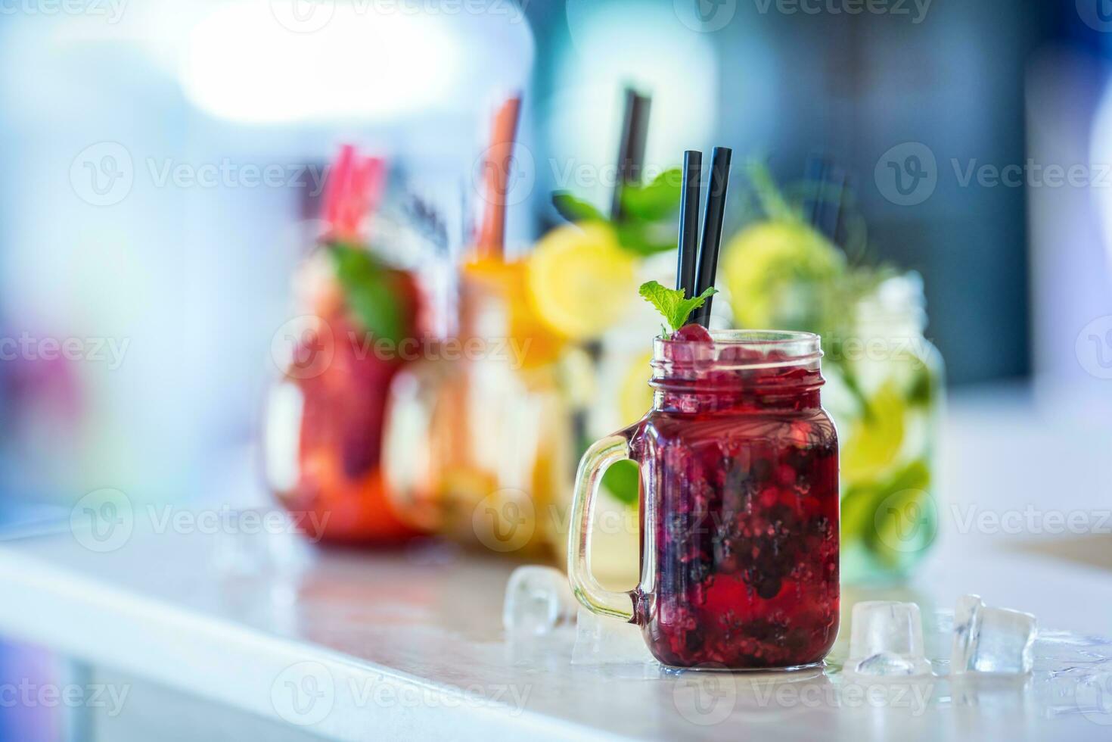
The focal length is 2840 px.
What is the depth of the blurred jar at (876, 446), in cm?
126.6
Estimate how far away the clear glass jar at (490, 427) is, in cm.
135.6
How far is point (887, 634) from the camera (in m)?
1.08
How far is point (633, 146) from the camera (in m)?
1.25
